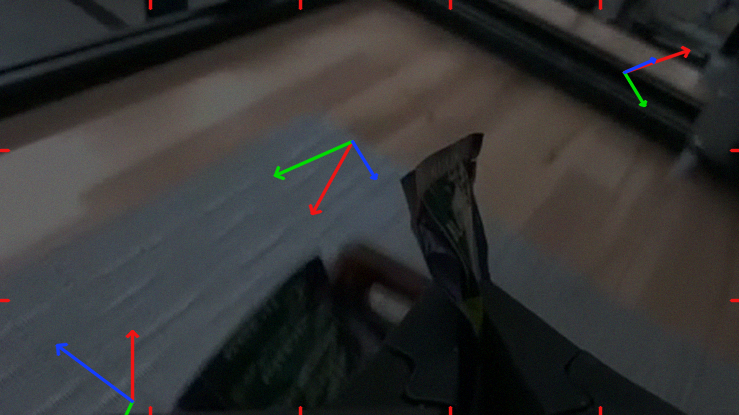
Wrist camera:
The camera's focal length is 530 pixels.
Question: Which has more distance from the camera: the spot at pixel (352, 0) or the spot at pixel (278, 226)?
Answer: The spot at pixel (352, 0), by depth.

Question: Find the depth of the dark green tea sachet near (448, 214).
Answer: Maybe 9.0 centimetres.

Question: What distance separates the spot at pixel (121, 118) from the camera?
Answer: It's 31.7 centimetres away.

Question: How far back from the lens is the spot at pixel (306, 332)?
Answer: It's about 17.2 centimetres away.

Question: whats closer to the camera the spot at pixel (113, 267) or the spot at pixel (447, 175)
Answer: Should be the spot at pixel (447, 175).

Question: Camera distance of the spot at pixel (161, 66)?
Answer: That's 36.1 centimetres.

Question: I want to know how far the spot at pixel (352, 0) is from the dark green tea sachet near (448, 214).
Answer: Roughly 43.8 centimetres.

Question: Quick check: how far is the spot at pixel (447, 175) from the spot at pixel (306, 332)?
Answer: They're about 9.7 centimetres apart.

